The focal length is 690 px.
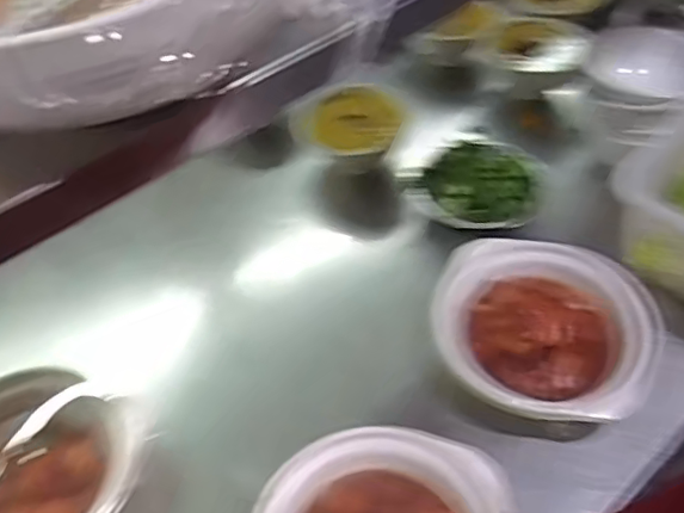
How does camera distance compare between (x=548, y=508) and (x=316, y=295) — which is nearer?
(x=548, y=508)

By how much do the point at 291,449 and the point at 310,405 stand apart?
70 mm

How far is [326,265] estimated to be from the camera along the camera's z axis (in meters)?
1.012

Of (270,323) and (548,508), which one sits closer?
(548,508)

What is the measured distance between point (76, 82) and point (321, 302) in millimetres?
688

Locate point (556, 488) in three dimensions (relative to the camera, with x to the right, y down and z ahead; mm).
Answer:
(232, 251, 756)

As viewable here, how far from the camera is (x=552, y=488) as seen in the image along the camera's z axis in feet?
2.483

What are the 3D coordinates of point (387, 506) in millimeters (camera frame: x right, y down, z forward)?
(46, 257, 712)

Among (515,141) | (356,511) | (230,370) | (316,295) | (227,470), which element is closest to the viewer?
(356,511)

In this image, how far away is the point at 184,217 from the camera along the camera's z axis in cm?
102.7

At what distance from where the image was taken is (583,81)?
1.182 m

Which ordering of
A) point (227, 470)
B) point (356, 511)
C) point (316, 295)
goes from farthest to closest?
1. point (316, 295)
2. point (227, 470)
3. point (356, 511)

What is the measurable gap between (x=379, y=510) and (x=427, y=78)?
34.24 inches

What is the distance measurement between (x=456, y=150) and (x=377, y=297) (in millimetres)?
273

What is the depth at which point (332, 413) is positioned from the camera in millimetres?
857

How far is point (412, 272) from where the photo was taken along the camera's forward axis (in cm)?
98.3

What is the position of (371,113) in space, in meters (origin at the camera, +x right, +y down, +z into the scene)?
(0.047, -0.227, 1.104)

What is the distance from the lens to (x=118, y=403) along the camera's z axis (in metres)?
0.828

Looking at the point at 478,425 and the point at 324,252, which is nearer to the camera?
the point at 478,425

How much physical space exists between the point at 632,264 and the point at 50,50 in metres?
0.815

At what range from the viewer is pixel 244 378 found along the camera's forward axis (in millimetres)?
883

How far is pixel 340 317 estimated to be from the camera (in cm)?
96.0

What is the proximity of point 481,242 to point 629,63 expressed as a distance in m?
0.385
